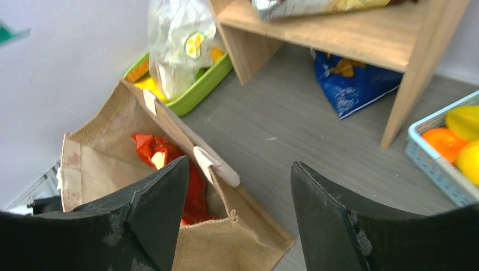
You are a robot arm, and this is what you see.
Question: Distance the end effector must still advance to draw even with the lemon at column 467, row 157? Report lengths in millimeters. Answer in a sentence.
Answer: The remaining forward travel before the fingers are even with the lemon at column 467, row 157 is 110 millimeters.

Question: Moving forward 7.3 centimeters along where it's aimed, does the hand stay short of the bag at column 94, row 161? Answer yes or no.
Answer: Yes

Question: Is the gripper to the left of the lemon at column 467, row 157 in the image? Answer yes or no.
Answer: Yes

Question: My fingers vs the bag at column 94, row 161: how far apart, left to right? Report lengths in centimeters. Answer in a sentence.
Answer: Seen from the wrist camera, the bag at column 94, row 161 is offset from the fingertips by 25.1 centimeters to the left.

